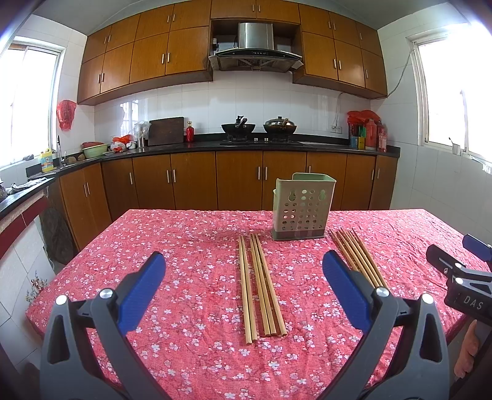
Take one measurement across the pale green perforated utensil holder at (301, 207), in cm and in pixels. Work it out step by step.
Physical span: about 15.5 cm
Edges: (302, 239), (305, 173)
Span in the image = sqrt((305 - 302)^2 + (239 - 173)^2) = 66 px
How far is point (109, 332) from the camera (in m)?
0.041
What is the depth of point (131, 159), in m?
1.404
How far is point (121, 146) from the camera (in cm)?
170.3
